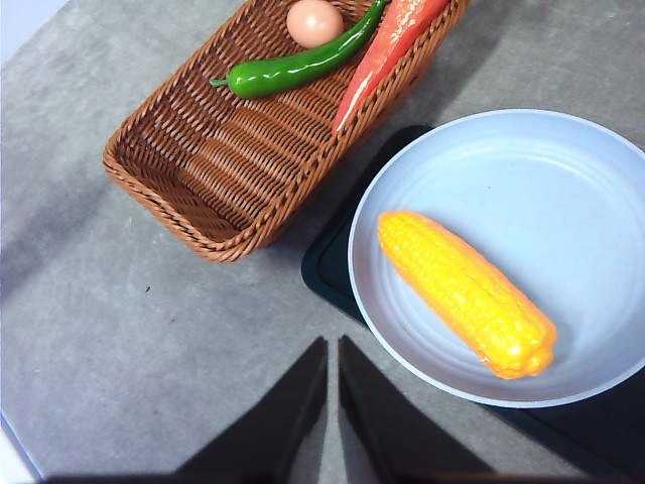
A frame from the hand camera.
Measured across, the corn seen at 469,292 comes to 2 in.
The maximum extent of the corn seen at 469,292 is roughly 5 in.
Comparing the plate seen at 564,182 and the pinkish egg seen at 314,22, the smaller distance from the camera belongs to the plate.
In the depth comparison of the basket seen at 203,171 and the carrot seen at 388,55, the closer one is the carrot.
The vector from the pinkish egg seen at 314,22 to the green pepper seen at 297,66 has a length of 2 in.
